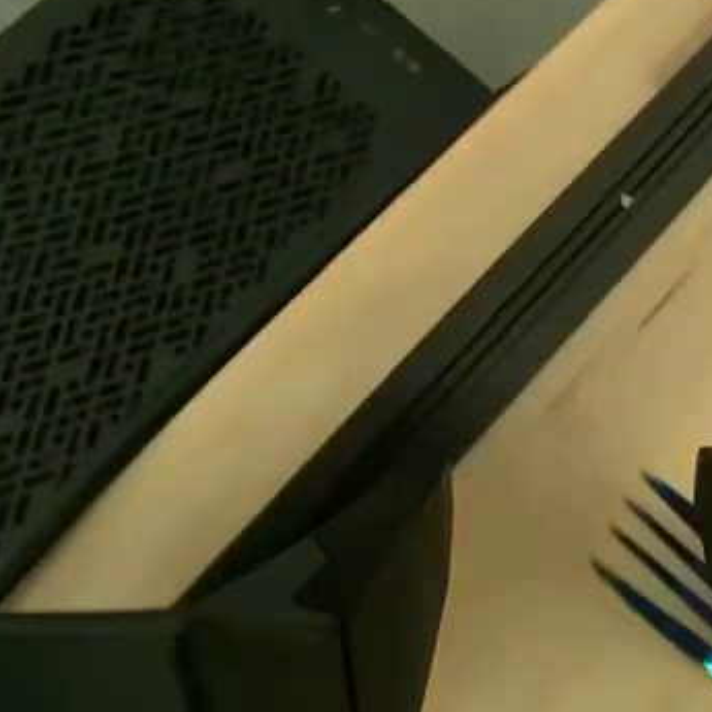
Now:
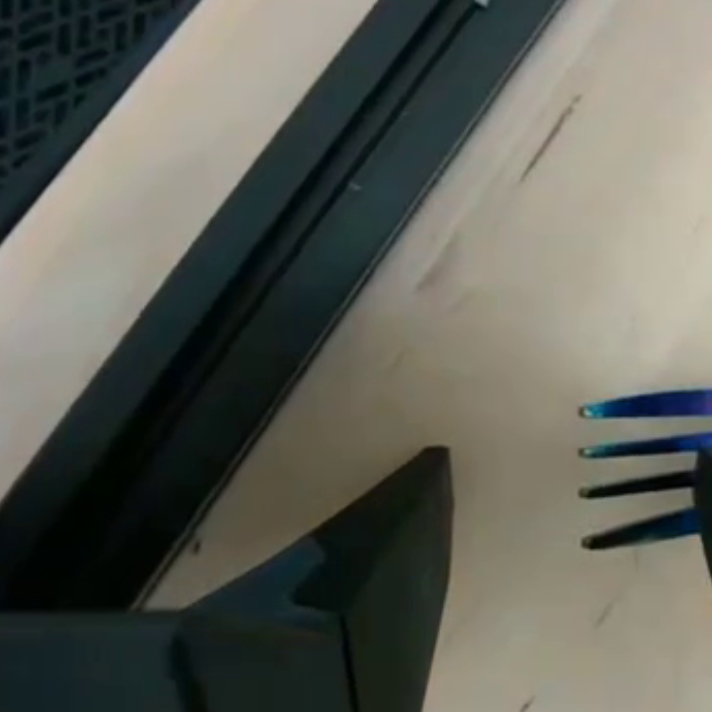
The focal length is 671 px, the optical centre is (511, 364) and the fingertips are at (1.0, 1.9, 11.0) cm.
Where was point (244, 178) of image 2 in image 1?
[437, 325]
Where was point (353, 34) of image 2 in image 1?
[538, 217]
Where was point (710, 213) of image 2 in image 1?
out of view
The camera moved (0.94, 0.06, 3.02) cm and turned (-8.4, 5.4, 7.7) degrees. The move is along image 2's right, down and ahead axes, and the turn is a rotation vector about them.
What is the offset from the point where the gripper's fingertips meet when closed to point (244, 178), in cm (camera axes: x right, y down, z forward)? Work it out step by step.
In image 1: (437, 325)
Lens distortion: small
Corrected for the turn = (437, 325) rotated by (8.4, -5.4, -7.7) degrees = (359, 239)
Parallax in x = 359 − 244 = 115 px
Pixels from centre = 359 − 511 = -152 px
Depth = (focal length × move right − pixels from centre × move ahead) / parallax = (671 × 0.94 − (-152) × 3.02) / 115 = (630.74 − (-459.04)) / 115 = 1089.78 / 115 = 9.5 cm
Right of the camera = (x − centre x) × depth / focal length = (244 − 511) × 9.5 / 671 = -3.8 cm
Down from the camera = (y − centre y) × depth / focal length = (178 − 364) × 9.5 / 671 = -2.6 cm
Offset = (right, down, depth) − fingertips = (-3.8, -2.6, 9.5) − (1.0, 1.9, 11.0) = (-4.8, -4.5, -1.5) cm
Between the fingers? no
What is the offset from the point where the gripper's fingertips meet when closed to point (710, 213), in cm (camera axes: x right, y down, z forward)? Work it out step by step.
In image 1: out of view, so can't triangulate
Estimated depth ≈ 12.4 cm
Right of the camera = (x − centre x) × depth / focal length = (710 − 511) × 12.4 / 671 = 3.7 cm
Down from the camera = (y − centre y) × depth / focal length = (213 − 364) × 12.4 / 671 = -2.8 cm
Offset = (right, down, depth) − fingertips = (3.7, -2.8, 12.4) − (1.0, 1.9, 11.0) = (2.7, -4.7, 1.4) cm
Between the fingers? no
